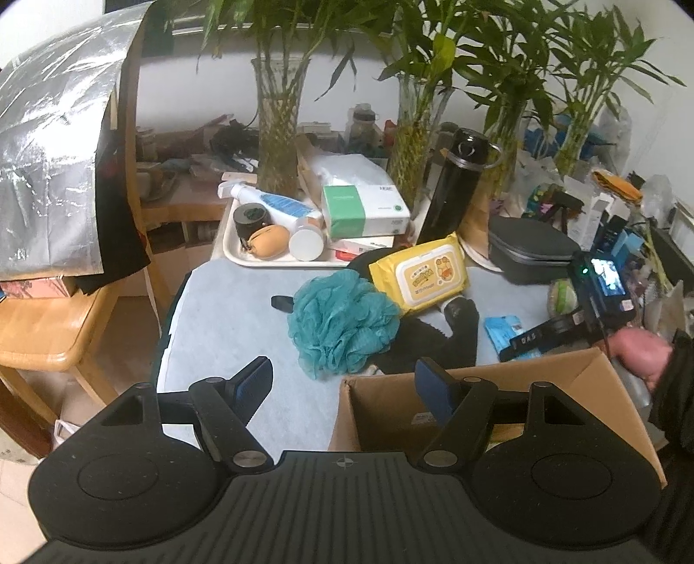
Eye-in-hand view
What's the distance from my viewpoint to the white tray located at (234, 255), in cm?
Around 49 centimetres.
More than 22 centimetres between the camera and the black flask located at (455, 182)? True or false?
True.
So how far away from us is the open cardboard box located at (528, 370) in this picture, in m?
Around 0.23 metres.
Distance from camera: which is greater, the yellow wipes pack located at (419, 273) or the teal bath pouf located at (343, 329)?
The yellow wipes pack.
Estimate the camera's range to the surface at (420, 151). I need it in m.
Around 0.56 metres.
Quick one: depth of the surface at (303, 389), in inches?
Around 14 inches.
